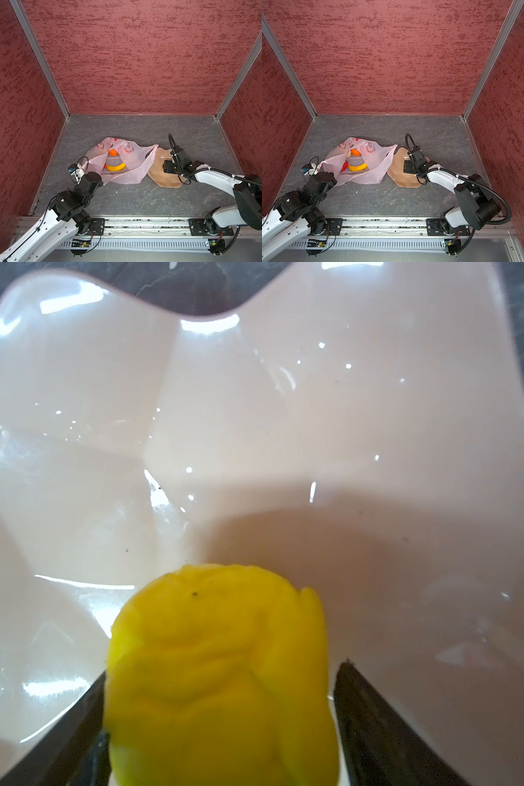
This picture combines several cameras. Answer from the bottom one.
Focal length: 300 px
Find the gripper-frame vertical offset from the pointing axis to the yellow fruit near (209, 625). Viewed through the wrist-mounted camera, the yellow fruit near (209, 625) is displaced vertically from the gripper's boresight by 31 mm up.
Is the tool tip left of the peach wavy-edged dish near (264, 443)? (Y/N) Y
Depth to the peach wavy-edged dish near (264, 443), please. From the lens, the peach wavy-edged dish near (264, 443) is about 96 mm away.
